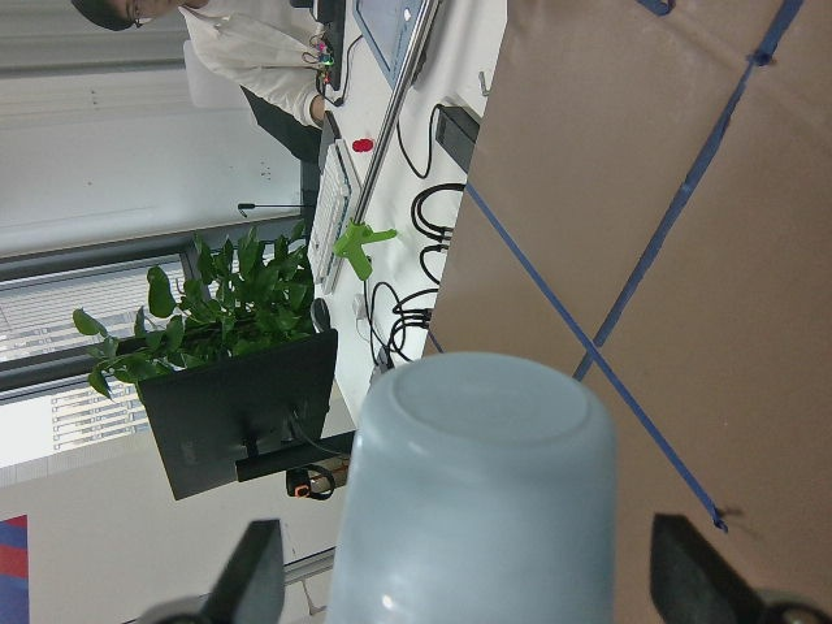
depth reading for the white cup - 0.13 m
